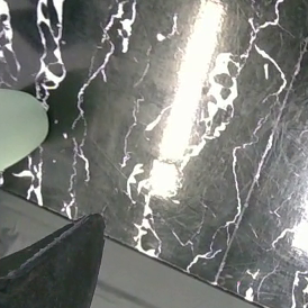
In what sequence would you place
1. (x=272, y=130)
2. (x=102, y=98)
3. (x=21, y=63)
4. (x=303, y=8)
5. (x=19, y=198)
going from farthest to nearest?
(x=19, y=198), (x=21, y=63), (x=102, y=98), (x=272, y=130), (x=303, y=8)

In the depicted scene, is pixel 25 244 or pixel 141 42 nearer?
pixel 141 42

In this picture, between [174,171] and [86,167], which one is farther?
[86,167]

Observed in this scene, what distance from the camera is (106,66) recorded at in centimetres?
39.3

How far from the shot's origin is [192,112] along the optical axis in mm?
370

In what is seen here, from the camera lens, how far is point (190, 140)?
1.235ft

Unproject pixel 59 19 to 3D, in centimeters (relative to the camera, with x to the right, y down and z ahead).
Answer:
(-8.0, -11.5, 40.0)

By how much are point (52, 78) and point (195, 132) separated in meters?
0.142

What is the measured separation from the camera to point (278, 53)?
1.073 ft

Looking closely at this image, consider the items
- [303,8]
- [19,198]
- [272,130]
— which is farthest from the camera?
[19,198]

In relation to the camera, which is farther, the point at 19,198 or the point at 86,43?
the point at 19,198

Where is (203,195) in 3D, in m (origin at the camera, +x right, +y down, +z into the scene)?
(0.043, 0.036, 0.385)

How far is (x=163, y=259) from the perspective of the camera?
0.420 metres

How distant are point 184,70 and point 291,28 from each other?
0.092 metres

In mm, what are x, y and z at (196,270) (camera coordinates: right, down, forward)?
(40, 109, 408)

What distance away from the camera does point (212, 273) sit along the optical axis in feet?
1.317

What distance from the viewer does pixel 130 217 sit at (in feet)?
1.389

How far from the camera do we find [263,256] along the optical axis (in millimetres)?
376

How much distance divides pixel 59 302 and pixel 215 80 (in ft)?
0.877

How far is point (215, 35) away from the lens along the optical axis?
0.345m

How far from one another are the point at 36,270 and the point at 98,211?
336 mm

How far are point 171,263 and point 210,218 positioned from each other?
0.064m

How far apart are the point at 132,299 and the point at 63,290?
13.59 inches
